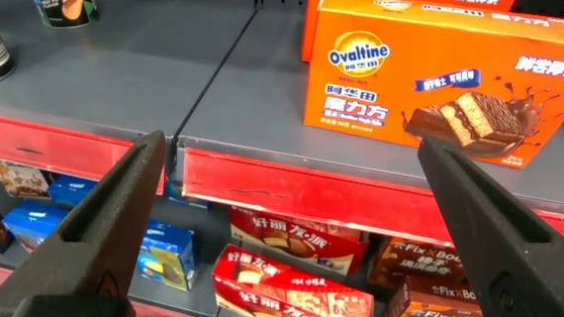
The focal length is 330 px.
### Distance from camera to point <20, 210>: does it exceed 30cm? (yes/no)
yes

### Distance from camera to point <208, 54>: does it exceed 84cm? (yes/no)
no

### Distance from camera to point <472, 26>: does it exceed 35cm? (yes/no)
no

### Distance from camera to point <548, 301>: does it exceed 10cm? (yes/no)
no

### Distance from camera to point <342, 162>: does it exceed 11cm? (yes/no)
yes

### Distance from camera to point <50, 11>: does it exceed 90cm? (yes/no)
no

